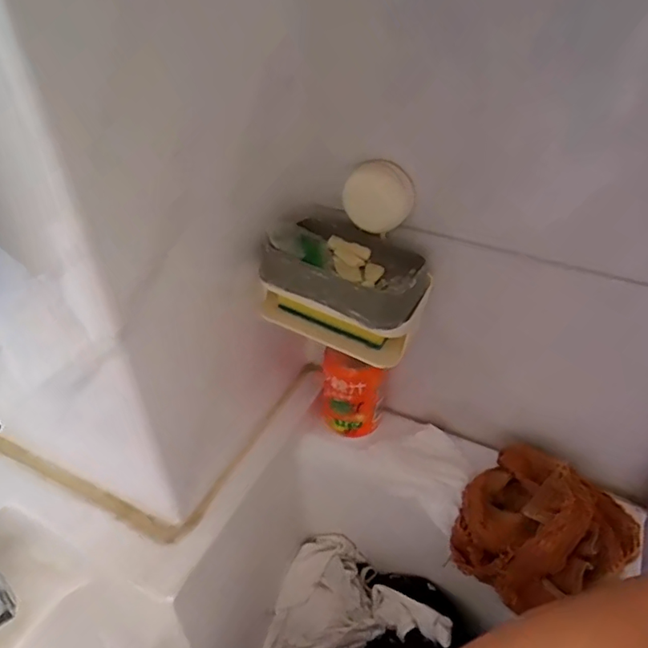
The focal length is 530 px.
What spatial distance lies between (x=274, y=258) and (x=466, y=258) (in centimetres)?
15.8

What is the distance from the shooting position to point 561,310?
1.424ft

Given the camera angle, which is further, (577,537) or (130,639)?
(130,639)

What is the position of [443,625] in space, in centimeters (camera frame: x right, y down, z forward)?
(11.2, 28.4, 49.9)

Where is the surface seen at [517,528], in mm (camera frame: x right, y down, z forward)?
(161, 169, 439)

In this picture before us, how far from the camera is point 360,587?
0.563 metres

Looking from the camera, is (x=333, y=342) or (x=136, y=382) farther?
(x=333, y=342)

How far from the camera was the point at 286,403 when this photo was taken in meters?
0.567

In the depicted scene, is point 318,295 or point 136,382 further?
point 318,295

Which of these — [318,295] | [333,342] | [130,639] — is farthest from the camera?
[130,639]

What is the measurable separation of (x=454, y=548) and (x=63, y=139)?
449 mm

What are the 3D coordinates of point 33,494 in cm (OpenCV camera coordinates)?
(-26.7, 15.7, 48.7)

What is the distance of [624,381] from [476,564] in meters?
0.204

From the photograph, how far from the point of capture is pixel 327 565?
572mm

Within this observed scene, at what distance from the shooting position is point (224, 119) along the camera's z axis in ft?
1.525

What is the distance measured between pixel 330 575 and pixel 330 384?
21.7 cm

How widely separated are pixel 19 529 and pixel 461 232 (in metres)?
0.463

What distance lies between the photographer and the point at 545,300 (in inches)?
17.09

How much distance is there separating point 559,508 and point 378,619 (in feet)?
0.748

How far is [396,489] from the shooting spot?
1.674 ft

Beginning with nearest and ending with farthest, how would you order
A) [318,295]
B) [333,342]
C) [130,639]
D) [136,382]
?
[136,382] → [318,295] → [333,342] → [130,639]

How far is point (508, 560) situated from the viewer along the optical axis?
44.7 centimetres

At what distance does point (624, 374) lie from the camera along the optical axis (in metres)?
0.443
